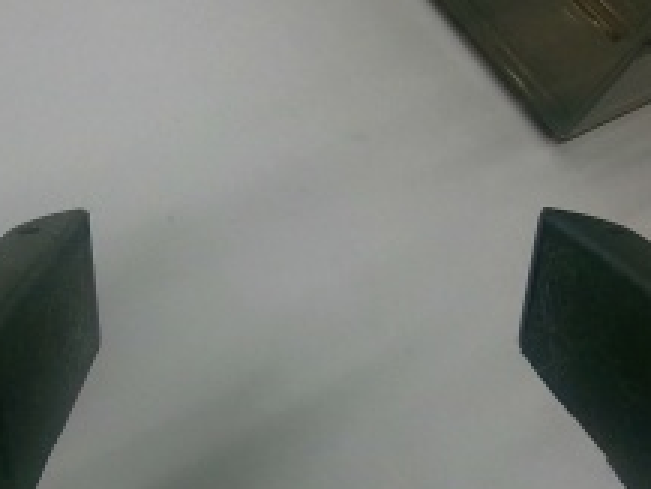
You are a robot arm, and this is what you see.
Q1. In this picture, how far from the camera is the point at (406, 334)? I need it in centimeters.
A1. Close to 15.3 centimeters.

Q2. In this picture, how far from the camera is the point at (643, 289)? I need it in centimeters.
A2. Close to 8.3 centimeters.

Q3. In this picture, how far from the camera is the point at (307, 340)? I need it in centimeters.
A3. Close to 14.7 centimeters.

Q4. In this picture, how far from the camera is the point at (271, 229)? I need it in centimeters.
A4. Close to 16.0 centimeters.

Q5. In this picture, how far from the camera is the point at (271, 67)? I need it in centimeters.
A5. Close to 18.6 centimeters.

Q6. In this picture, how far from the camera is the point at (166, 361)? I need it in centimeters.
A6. Close to 13.8 centimeters.

